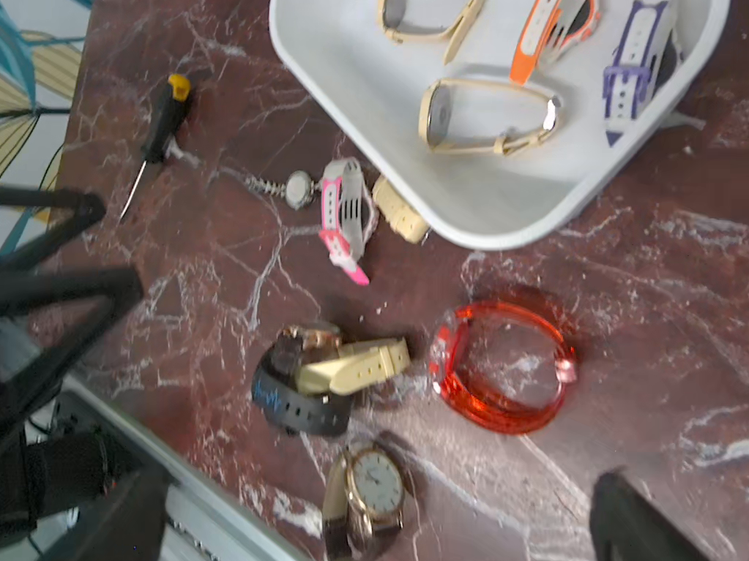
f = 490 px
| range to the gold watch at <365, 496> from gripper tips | 218 mm |
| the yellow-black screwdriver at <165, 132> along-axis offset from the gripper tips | 399 mm |
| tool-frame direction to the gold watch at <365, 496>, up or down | down |
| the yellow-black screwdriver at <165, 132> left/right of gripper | left |
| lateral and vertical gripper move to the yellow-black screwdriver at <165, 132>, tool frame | 199 mm to the left, 58 mm down |
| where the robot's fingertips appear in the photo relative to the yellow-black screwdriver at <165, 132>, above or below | below |
